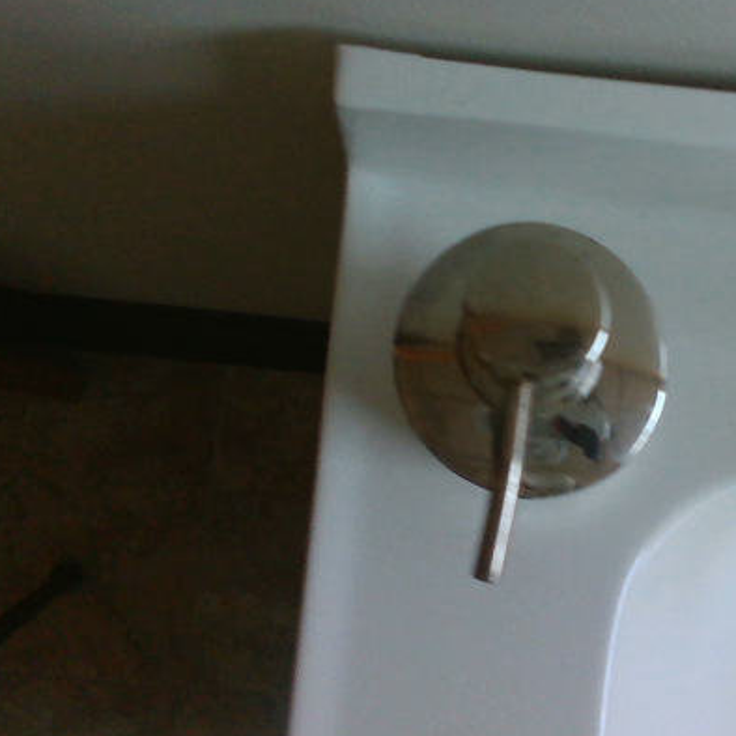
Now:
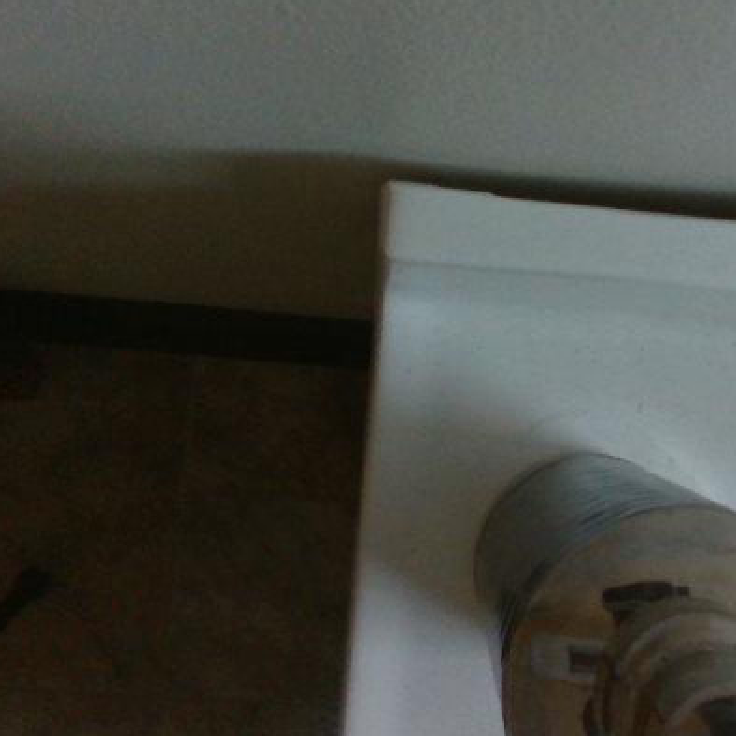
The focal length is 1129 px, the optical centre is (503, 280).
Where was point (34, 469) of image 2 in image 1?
[73, 469]
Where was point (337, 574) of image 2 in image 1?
hidden
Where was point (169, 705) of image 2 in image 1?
[190, 697]
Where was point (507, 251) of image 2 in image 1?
[439, 111]
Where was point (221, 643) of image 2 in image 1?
[242, 639]
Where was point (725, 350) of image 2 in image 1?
[634, 223]
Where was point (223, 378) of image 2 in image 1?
[251, 386]
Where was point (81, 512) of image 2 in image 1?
[115, 510]
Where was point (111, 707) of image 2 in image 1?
[136, 698]
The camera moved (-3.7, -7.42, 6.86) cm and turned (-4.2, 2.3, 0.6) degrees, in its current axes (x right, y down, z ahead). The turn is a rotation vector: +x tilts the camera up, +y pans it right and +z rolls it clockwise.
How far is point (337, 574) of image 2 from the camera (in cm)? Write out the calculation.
Match in image 1: hidden, so can't triangulate
Depth ≈ 117.3 cm
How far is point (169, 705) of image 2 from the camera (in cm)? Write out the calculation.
Match in image 1: (190, 697)
Lens distortion: small
Corrected for the turn = (190, 697) rotated by (4.2, -2.3, -0.6) degrees = (153, 613)
Shift in y = 613 - 705 = -92 px
Pixels from centre = 613 - 280 = 333 px
Depth = (focal length × move down - pixels from centre × move ahead) / shift = (1129 × (-7.42) - 333 × 6.86) / (-92) = (-8377.18 - 2284.38) / (-92) = -10661.56 / (-92) = 115.9 cm
